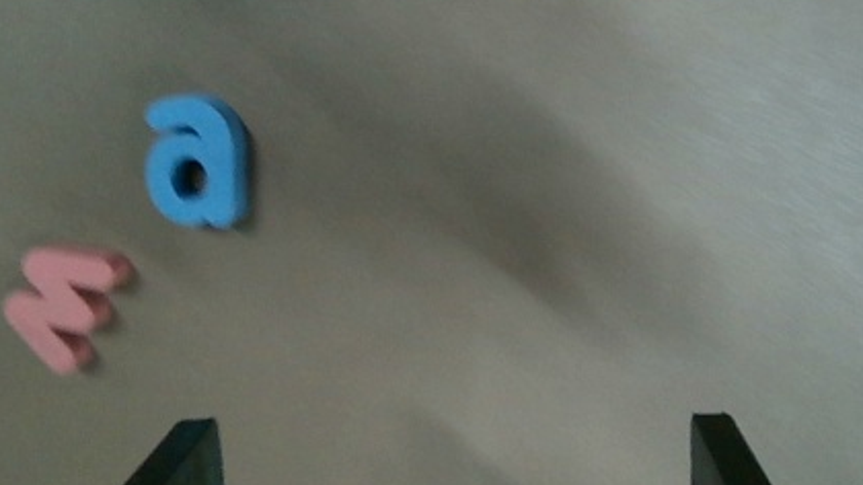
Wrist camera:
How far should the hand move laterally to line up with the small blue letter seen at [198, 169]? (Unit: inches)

About 2.8 inches to the left.

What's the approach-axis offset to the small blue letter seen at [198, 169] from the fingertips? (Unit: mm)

Around 53 millimeters forward.

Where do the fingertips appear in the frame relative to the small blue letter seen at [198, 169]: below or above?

The fingertips appear below the small blue letter seen at [198, 169] in the frame.

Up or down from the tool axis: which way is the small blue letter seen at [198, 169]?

The gripper should go up.

